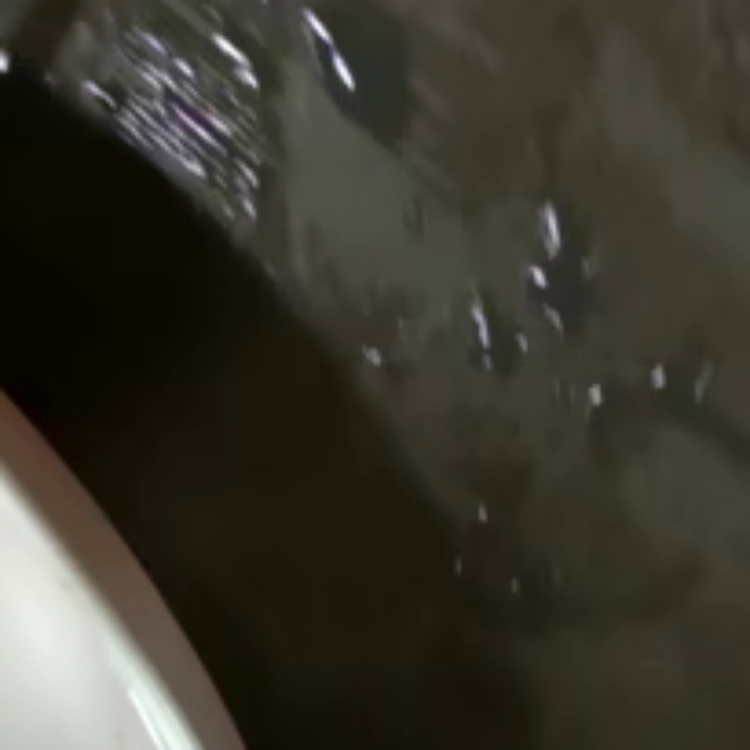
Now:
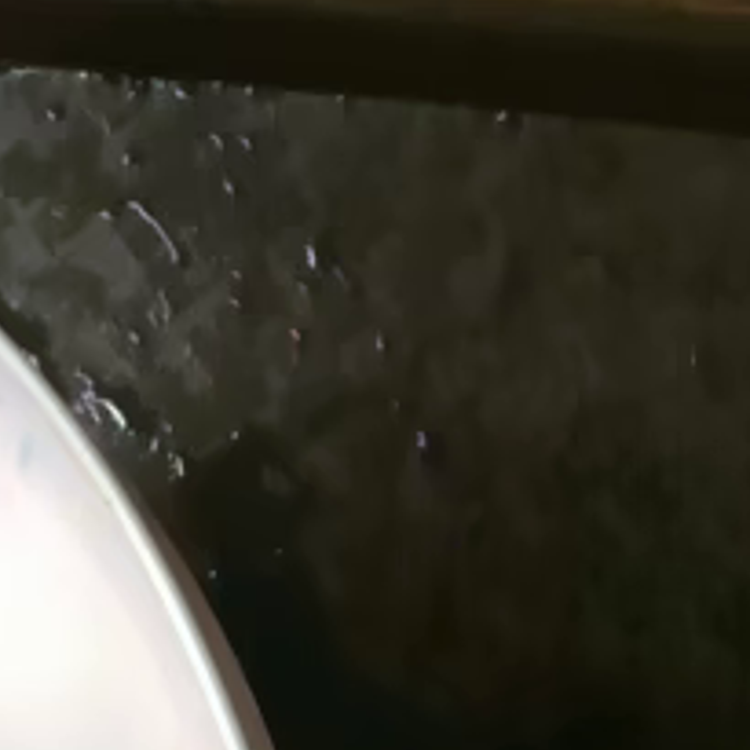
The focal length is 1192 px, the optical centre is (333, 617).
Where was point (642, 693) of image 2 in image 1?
out of view
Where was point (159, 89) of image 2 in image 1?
out of view
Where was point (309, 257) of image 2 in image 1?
out of view
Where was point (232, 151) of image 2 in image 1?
out of view
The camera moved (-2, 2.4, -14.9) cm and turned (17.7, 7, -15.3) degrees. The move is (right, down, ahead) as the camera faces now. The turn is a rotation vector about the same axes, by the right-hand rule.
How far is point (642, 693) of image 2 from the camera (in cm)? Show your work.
Same point in image 1: out of view, so can't triangulate
Depth ≈ 22.0 cm
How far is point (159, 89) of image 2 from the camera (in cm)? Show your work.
Same point in image 1: out of view, so can't triangulate
Depth ≈ 23.5 cm
